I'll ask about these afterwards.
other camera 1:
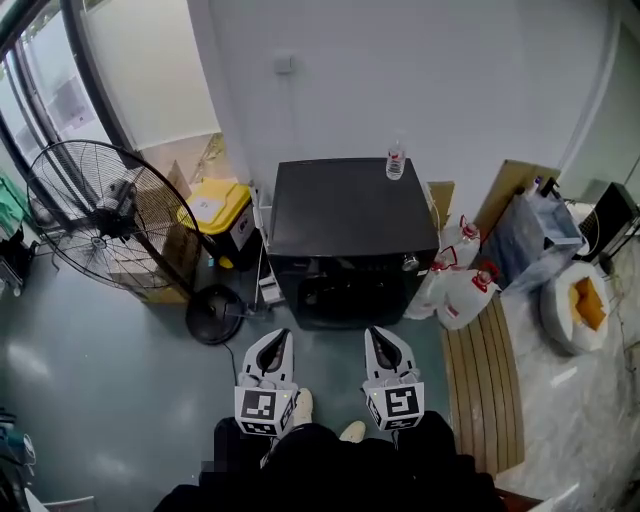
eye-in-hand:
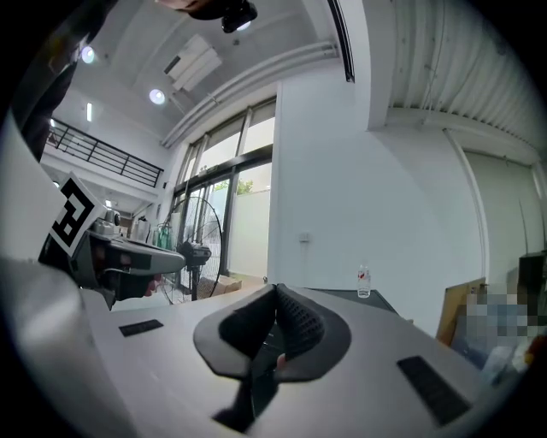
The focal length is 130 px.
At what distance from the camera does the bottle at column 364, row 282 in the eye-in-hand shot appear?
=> 0.60 metres
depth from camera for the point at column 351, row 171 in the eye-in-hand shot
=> 1.17 metres
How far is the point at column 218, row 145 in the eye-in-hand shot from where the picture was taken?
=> 3.09 metres
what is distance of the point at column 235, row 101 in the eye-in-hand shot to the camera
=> 2.66 metres
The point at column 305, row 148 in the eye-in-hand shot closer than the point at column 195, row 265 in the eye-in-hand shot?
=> no
